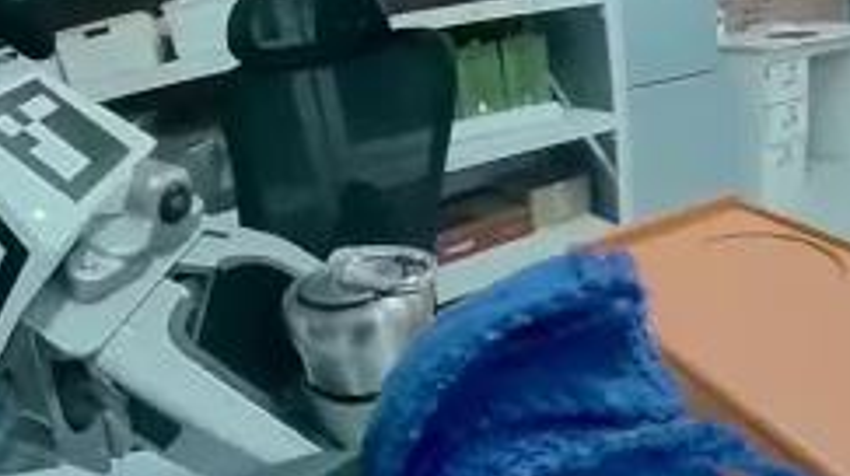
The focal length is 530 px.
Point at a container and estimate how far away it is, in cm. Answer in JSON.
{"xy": [358, 323], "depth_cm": 16.5}
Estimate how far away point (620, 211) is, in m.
1.82
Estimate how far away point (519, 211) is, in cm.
187.7
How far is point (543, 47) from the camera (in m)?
1.82
